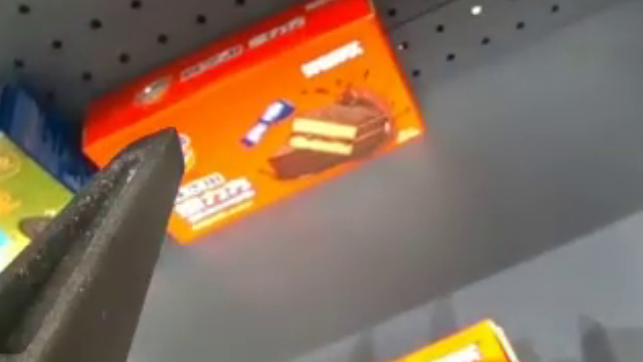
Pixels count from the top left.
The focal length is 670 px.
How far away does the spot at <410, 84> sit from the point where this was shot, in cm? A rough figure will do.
It's roughly 46 cm from the lens.
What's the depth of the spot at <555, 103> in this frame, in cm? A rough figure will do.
Around 40 cm.
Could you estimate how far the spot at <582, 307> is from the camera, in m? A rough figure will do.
It's about 0.31 m away.
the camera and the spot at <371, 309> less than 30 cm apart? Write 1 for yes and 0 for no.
0
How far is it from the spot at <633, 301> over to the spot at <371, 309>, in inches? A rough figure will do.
~5 in
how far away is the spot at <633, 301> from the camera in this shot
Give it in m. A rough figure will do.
0.30 m or so.
